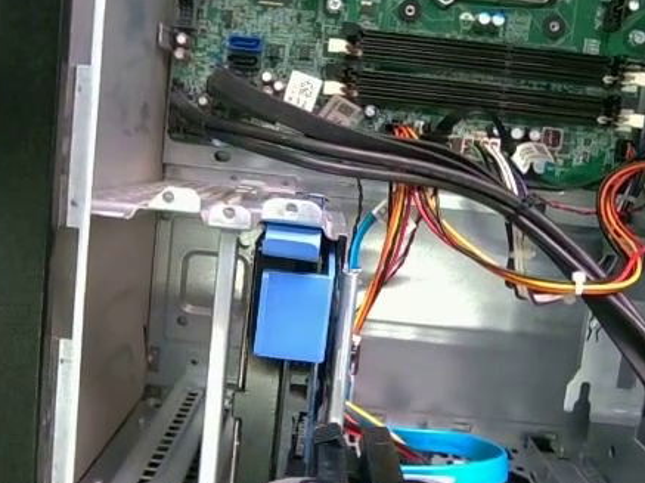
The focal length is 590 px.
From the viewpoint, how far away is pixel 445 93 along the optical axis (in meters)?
0.296

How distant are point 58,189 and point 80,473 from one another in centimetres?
12.7

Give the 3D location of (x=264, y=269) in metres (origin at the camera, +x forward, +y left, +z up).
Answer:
(0.174, 0.017, -0.008)

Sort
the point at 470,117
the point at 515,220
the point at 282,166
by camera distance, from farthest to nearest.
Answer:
the point at 282,166
the point at 470,117
the point at 515,220

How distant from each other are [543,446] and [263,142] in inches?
9.44

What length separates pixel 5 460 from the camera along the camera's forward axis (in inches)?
6.46

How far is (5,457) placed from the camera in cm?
16.4

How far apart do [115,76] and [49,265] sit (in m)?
0.107

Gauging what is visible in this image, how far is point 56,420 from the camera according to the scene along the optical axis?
169mm

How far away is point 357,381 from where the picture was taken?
13.46 inches

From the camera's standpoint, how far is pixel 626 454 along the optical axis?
0.294 meters

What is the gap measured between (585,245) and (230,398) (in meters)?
0.227

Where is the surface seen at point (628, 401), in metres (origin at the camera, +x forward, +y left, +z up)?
(0.281, -0.145, -0.075)

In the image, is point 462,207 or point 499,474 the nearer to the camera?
point 499,474

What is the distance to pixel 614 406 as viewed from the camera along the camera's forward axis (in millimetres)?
282

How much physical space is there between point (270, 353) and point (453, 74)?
191 millimetres

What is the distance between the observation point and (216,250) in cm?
32.9

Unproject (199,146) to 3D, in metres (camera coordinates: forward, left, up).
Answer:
(0.314, 0.067, 0.051)

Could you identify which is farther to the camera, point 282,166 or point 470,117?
point 282,166

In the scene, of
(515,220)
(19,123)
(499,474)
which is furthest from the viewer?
(515,220)

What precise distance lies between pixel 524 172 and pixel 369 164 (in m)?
0.100

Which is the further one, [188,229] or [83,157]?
[188,229]

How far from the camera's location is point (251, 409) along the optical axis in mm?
184
